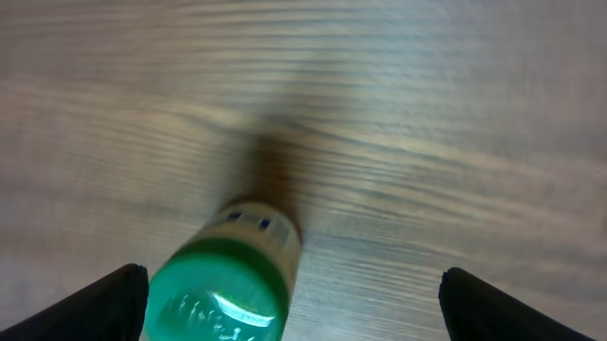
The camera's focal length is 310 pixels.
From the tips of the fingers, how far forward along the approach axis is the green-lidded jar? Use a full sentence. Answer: The gripper's remaining advance to be level with the green-lidded jar is 26 mm.
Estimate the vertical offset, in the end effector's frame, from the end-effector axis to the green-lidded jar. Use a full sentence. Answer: In the wrist camera image, the vertical offset of the green-lidded jar from the gripper's pointing line is 27 mm down.
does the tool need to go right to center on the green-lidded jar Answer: no
